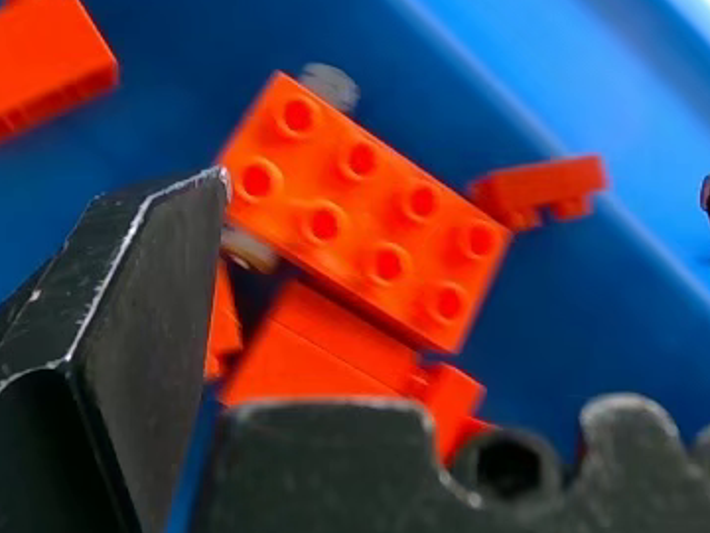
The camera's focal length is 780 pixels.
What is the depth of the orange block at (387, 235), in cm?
15.4
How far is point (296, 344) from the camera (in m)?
0.147
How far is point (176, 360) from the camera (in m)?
0.078
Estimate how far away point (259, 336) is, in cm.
14.6
